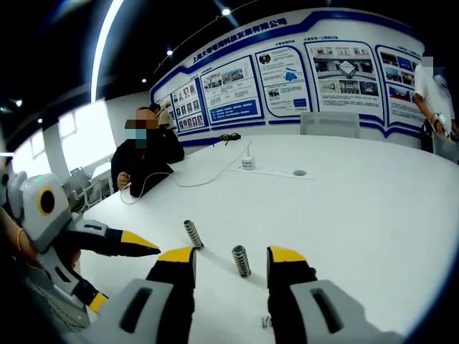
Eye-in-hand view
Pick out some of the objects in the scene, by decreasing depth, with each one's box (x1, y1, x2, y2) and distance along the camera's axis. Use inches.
1. black glasses: [219, 133, 241, 145]; 42.8 in
2. grey office chair: [301, 112, 360, 138]; 27.5 in
3. white power adapter: [242, 145, 255, 171]; 19.0 in
4. metal spring: [184, 220, 204, 250]; 8.2 in
5. metal spring: [232, 245, 251, 277]; 5.8 in

